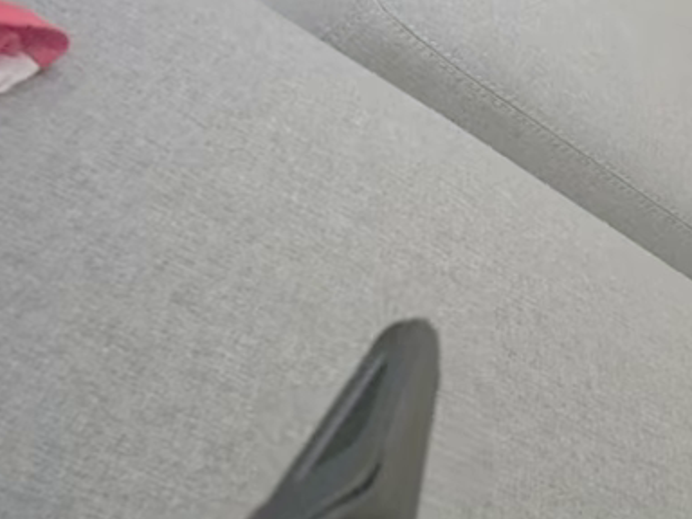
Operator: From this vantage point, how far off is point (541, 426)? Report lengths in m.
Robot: 0.305
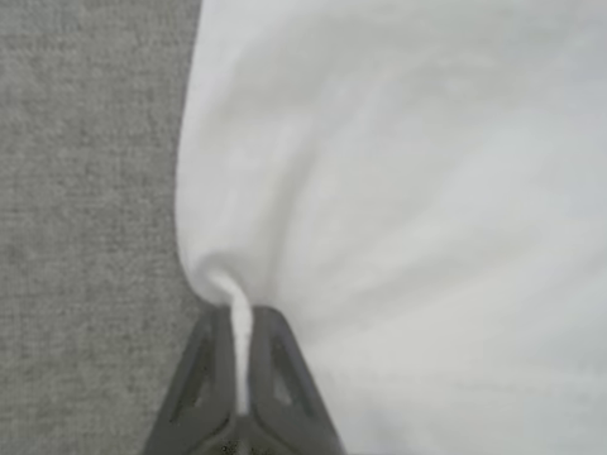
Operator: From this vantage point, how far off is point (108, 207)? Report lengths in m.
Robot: 0.099
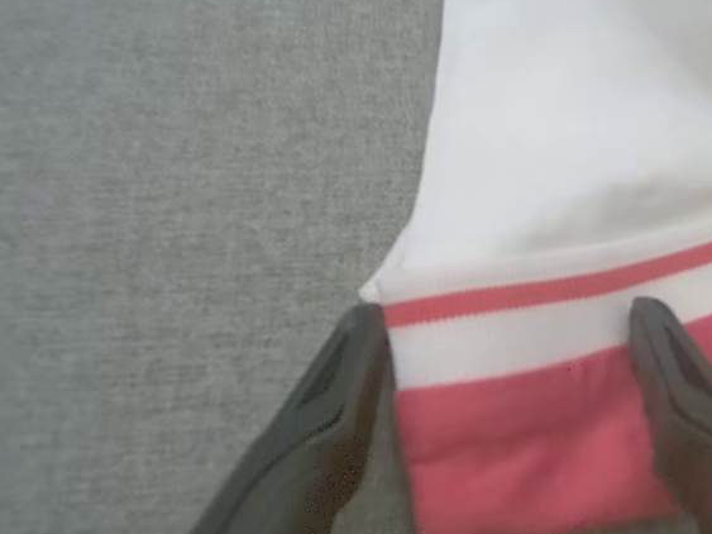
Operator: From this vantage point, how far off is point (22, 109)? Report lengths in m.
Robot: 0.146
